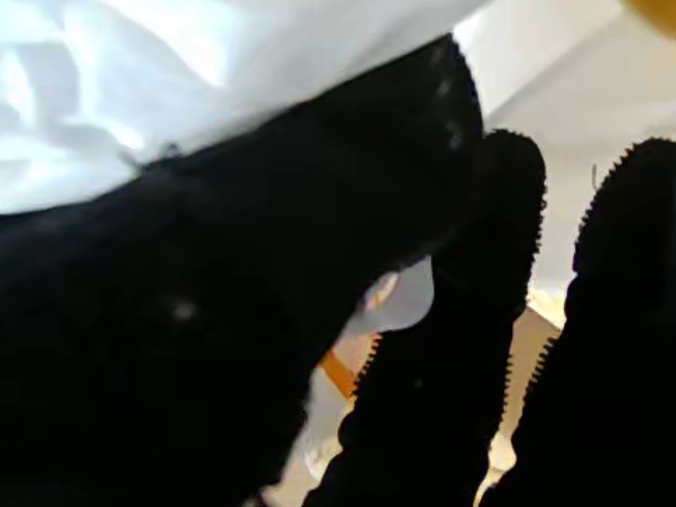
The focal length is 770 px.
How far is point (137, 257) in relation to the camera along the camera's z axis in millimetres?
62

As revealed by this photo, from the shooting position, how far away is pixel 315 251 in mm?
71

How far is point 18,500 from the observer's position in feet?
0.18

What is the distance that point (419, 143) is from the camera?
82mm

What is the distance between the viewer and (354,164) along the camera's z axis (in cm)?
7.8

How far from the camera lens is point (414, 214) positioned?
0.08m

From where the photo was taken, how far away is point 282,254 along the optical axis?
68 mm

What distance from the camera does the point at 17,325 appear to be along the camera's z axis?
5.7 cm
